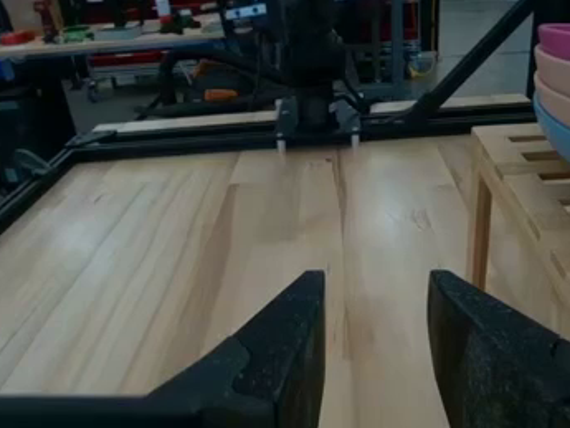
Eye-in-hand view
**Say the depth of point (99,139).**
86.2 cm

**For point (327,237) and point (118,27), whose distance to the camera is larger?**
point (118,27)

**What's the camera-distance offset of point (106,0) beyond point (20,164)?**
249.9 cm

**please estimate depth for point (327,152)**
75.1 cm

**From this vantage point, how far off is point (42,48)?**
295.6 cm

